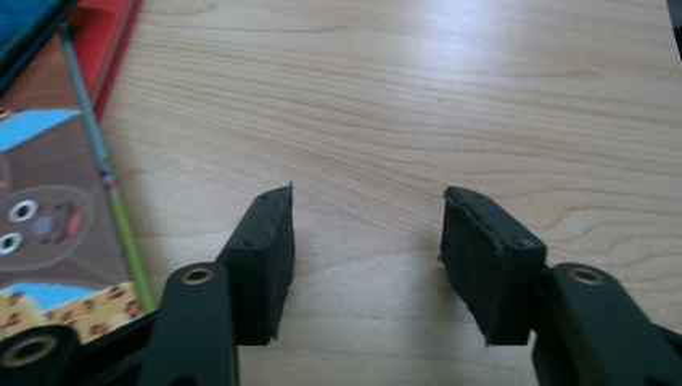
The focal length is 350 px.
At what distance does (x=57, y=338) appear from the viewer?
53 mm

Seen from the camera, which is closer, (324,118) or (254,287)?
(254,287)

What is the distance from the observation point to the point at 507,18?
0.542 feet

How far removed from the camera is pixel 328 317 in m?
0.103

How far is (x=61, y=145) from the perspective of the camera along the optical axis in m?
0.108

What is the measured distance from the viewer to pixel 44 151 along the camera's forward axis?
0.352 feet

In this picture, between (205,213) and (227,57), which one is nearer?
(205,213)

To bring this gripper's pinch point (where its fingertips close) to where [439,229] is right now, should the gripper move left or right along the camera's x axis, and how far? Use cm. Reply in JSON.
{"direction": "right", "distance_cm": 2.4}

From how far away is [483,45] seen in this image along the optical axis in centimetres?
15.6

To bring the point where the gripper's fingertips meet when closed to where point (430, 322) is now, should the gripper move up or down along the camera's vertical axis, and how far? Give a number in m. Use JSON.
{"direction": "down", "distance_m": 0.031}

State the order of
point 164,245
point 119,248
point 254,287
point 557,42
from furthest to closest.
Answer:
point 557,42, point 164,245, point 119,248, point 254,287

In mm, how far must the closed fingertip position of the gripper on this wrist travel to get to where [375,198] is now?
10

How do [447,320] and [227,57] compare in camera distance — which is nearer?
[447,320]

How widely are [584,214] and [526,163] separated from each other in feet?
0.083

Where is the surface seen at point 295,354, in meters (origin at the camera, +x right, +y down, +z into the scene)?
(-0.013, 0.046, 0.098)

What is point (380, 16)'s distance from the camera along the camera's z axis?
16.7 centimetres

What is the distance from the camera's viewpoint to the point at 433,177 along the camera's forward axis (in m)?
0.124

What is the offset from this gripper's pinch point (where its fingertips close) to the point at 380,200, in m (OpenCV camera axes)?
(0.005, -0.004, 0.008)

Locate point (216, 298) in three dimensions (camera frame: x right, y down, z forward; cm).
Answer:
(-2.1, 1.8, 5.9)

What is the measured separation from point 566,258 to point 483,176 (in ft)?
0.120

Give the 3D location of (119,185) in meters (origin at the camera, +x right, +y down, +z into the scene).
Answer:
(-0.079, -0.002, 0.125)

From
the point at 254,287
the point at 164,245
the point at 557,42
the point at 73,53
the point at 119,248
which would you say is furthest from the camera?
the point at 557,42

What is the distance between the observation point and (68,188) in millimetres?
101

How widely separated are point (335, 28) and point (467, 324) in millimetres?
137

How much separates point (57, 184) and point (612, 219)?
175 millimetres

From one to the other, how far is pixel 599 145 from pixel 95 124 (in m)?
0.181
